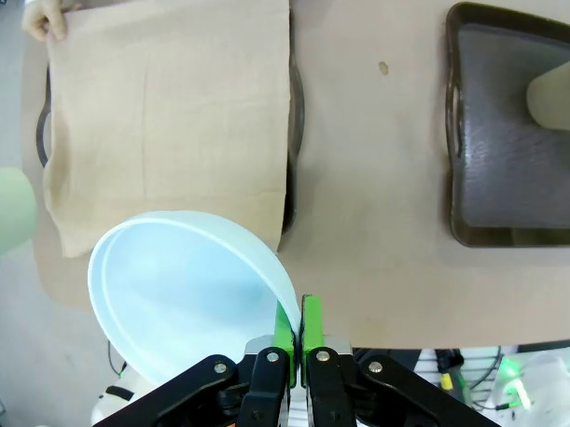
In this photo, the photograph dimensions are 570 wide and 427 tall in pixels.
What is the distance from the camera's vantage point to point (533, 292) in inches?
14.45

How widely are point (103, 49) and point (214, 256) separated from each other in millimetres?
418

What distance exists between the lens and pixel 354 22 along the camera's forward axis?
34.7cm

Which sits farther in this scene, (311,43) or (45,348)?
(45,348)

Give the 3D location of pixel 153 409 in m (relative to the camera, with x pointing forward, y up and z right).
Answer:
(0.079, -0.055, -0.038)

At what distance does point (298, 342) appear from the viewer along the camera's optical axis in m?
0.125

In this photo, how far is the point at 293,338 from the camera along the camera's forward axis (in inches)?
4.77

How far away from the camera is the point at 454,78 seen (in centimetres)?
33.3

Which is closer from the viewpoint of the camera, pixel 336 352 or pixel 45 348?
pixel 336 352

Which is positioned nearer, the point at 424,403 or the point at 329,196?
the point at 424,403

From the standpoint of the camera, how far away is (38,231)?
0.505m

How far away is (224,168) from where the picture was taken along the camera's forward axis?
1.327 ft

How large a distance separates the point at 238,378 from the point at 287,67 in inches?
13.30

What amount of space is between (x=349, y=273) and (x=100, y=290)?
312 mm

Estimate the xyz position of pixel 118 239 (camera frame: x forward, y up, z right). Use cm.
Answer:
(14.9, -1.2, -8.0)

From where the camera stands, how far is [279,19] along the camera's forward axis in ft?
1.124

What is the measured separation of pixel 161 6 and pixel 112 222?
1.004 feet

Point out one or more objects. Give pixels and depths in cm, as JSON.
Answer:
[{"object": "light blue bowl", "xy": [179, 291], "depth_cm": 16.8}]
